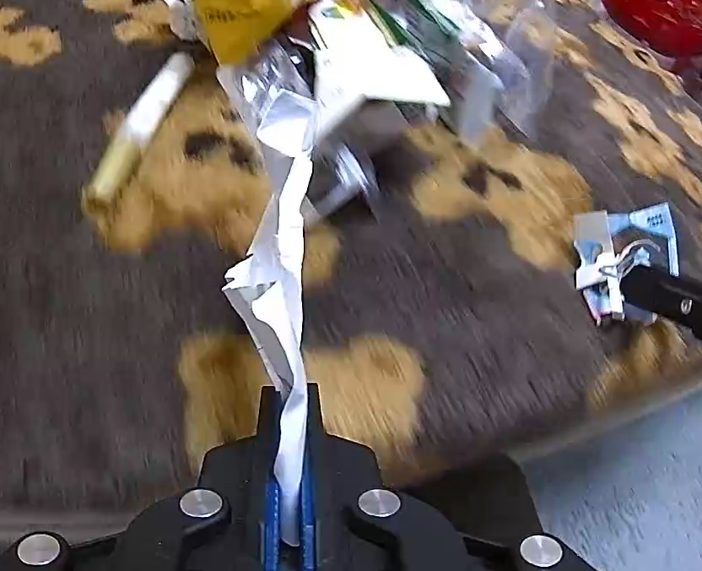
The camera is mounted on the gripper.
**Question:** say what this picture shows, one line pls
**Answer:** A robot gripper holds a crumpled white strip above a brown and tan patterned fabric surface scattered with wrappers and plastic litter.

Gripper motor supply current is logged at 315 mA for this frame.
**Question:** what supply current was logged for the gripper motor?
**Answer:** The logged supply current was 315 mA.

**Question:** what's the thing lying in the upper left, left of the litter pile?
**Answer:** It's a slim tube-shaped object, white at one end and yellowish tan at the other.

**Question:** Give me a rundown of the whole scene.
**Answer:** A black gripper is holding a crumpled white strip over a dark brown surface with tan teddy-bear-like shapes on it. Wrappers, clear plastic and other litter are heaped near the top, with a white and tan tube to the left. On the right, a dark tool end is next to a small blue and white item, and a bit of grey-blue floor shows in the bottom corner.

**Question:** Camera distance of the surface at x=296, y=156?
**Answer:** ~5.2 in

